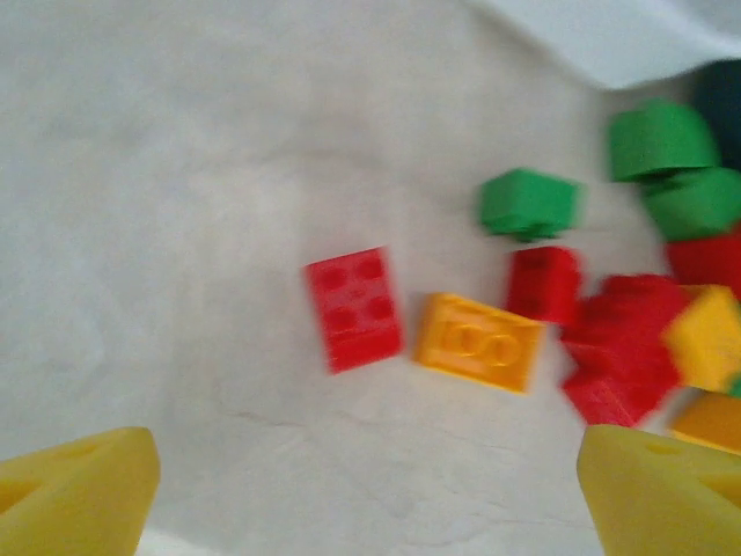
(1) Suppose the picture is shown in a mirror. Does the green brick at (529, 203) then appear on the right?
Solution: no
(2) Suppose a toy car drives from the green brick at (529, 203) straight to the photo's right side. Does it have to cross the middle of the photo?
Solution: no
